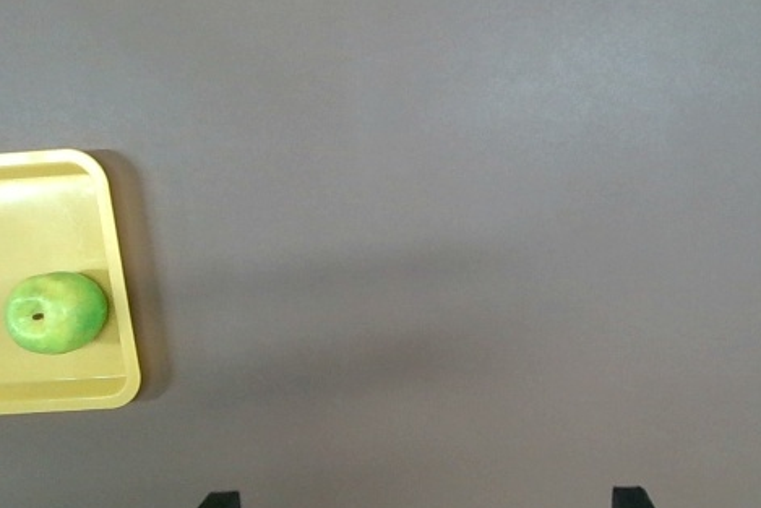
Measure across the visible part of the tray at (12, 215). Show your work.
Physical size ~ 26.7 cm
Edges: (31, 151), (44, 410)
Apparent size = sqrt((44 - 31)**2 + (410 - 151)**2) = 259 px
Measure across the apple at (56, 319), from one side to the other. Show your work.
Physical size ~ 7.8 cm
Edges: (56, 273), (56, 354)
Apparent size = 354 - 273 = 81 px
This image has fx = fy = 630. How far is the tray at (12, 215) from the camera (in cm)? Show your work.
Depth = focal length * physical size / apparent size = 630 * 26.7 / 259 = 64.9 cm
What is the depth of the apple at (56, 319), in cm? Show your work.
Depth = focal length * physical size / apparent size = 630 * 7.8 / 81 = 60.7 cm
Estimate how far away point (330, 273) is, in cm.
63.9
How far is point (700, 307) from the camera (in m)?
0.63
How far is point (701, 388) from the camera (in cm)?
64.6
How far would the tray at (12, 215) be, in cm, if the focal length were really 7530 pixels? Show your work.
Depth = focal length * physical size / apparent size = 7530 * 26.7 / 259 = 776.3 cm
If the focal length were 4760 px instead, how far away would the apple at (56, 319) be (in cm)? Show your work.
Depth = focal length * physical size / apparent size = 4760 * 7.8 / 81 = 458.4 cm
